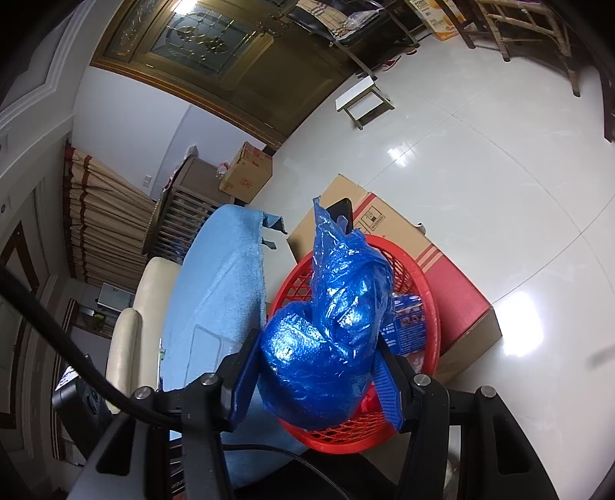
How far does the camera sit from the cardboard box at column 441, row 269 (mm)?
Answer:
297 millimeters
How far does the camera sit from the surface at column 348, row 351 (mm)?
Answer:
96 millimeters
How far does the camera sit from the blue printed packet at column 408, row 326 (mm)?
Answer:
239 millimeters
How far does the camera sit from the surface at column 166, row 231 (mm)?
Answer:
2177 millimeters
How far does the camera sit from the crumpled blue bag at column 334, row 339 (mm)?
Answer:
98 millimeters
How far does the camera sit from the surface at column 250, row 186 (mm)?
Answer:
2223 millimeters
